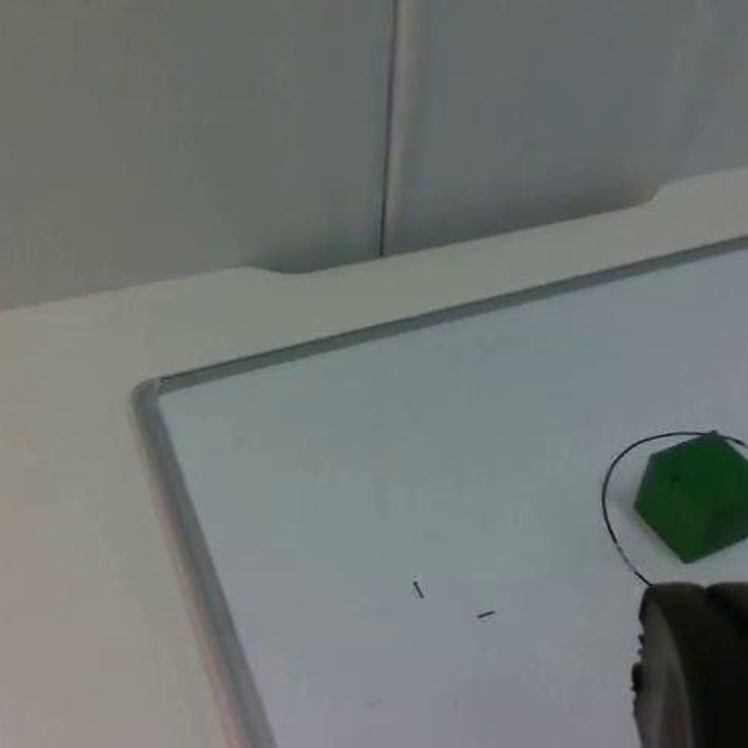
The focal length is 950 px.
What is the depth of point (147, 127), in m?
0.697
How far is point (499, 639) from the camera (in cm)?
52.7
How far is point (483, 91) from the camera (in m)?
0.774
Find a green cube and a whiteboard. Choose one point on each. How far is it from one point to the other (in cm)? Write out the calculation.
Green cube: at (702, 494), depth ~ 53.7 cm
Whiteboard: at (432, 452), depth ~ 63.7 cm
Gap across the image ~ 14.0 cm
Depth gap = 63.7 - 53.7 = 10.0 cm
Total distance = sqrt(gap across the image**2 + depth gap**2) = sqrt(14.0**2 + 10.0**2) = 17.2 cm
